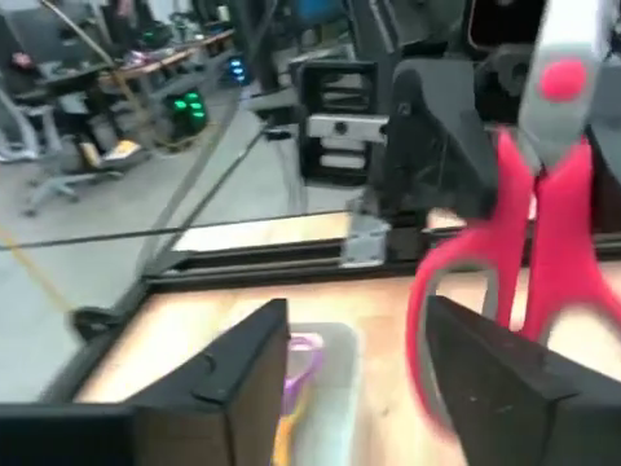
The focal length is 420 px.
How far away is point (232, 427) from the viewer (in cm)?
6.0

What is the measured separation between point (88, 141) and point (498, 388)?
456.9cm

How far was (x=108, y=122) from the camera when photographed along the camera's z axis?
4.243 meters

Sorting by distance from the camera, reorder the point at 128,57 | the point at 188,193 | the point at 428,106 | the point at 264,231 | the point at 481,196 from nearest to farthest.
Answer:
1. the point at 481,196
2. the point at 428,106
3. the point at 264,231
4. the point at 188,193
5. the point at 128,57

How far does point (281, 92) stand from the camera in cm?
88.5

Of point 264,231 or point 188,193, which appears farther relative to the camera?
point 188,193

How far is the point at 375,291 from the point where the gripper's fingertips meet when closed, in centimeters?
39.3

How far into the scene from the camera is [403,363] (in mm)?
397

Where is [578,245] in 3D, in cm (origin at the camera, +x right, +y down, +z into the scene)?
(7.5, 0.3, 11.5)

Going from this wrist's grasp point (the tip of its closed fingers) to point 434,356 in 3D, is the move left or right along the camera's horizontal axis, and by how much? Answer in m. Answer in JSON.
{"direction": "right", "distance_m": 0.018}

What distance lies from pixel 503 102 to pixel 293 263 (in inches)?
16.31

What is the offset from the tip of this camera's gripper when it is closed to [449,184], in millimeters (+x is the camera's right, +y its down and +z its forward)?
(32, -35, 21)

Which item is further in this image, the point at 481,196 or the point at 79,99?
the point at 79,99

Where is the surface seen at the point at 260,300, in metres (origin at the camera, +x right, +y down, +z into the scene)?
(-0.063, 0.086, 0.529)

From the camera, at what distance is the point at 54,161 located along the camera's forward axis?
3.957 meters

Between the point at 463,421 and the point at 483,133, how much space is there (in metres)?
0.085

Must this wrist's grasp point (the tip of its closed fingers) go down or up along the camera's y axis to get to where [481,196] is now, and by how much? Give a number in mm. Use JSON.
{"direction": "up", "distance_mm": 30}

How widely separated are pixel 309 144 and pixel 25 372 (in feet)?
7.335

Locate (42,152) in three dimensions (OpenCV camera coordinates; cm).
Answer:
(-235.3, -70.9, 367.8)

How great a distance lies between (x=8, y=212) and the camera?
3.915 meters

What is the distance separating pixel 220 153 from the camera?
4008 millimetres

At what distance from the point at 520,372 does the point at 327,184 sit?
0.150 meters

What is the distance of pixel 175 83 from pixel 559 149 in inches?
204.26

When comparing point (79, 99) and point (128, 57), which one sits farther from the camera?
point (128, 57)

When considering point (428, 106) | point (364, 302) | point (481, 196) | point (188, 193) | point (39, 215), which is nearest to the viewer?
point (481, 196)

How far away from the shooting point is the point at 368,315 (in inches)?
18.27

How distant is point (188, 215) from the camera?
297.5 centimetres
